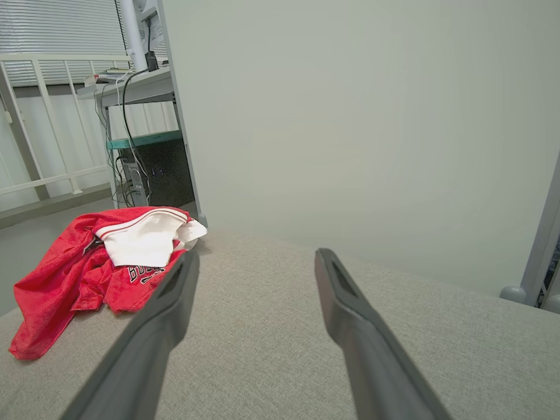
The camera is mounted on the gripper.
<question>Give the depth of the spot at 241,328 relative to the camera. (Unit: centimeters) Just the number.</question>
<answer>30.0</answer>
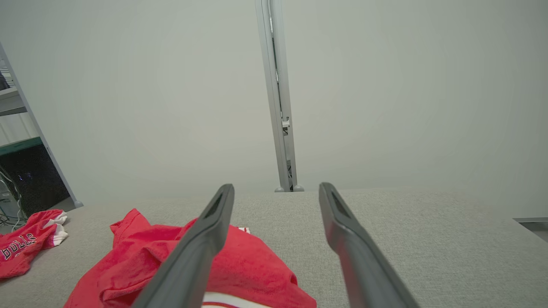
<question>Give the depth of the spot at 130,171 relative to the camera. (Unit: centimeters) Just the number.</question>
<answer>84.6</answer>
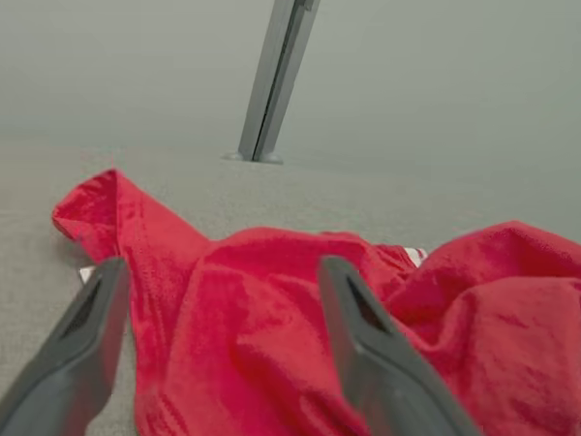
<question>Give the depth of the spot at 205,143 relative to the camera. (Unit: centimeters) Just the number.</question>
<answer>74.4</answer>
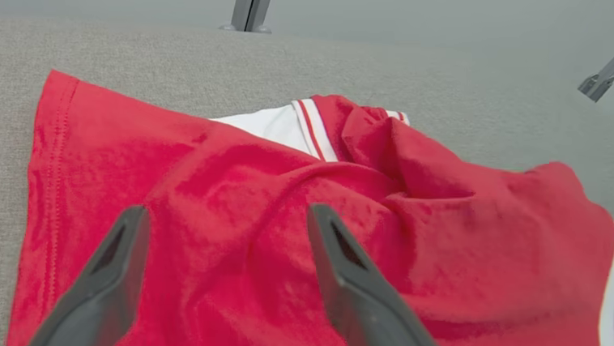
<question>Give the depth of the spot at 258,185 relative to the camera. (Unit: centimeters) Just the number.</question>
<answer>20.2</answer>
